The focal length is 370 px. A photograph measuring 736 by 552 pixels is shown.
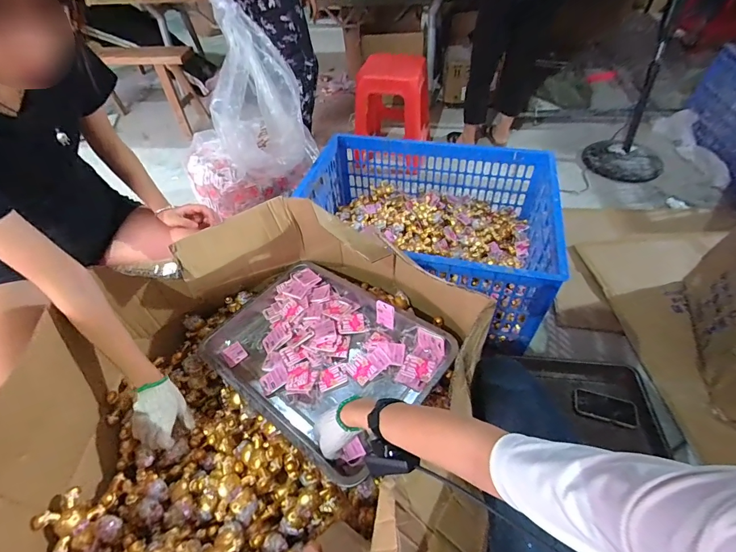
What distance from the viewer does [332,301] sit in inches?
34.09

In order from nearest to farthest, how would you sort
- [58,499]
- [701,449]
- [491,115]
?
[58,499] → [701,449] → [491,115]

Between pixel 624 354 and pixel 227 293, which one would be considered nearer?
pixel 227 293

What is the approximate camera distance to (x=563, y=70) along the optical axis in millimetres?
2332

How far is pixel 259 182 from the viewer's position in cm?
135.8

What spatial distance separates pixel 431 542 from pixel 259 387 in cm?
42.0

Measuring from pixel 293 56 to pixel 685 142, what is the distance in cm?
172.5

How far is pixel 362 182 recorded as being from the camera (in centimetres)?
153.4

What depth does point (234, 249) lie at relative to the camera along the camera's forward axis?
2.578 feet

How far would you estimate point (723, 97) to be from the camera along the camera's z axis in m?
1.467

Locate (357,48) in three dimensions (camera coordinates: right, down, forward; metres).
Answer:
(-0.070, -1.511, 2.456)

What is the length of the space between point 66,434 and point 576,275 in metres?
1.452

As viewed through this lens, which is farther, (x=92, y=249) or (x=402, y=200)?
(x=402, y=200)

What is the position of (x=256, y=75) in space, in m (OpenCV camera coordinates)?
(-0.391, -0.703, 1.295)

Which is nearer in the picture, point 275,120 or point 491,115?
point 275,120

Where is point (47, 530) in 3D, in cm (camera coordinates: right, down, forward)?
(-50.0, 39.6, 57.6)

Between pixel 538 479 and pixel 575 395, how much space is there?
3.085ft

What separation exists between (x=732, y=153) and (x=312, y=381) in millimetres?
1772

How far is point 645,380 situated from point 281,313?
3.456ft

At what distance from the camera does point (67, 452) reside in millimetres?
647

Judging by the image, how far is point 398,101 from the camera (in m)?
2.334

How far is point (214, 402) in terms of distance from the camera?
2.804 ft

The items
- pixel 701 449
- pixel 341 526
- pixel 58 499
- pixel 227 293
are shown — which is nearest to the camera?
pixel 341 526
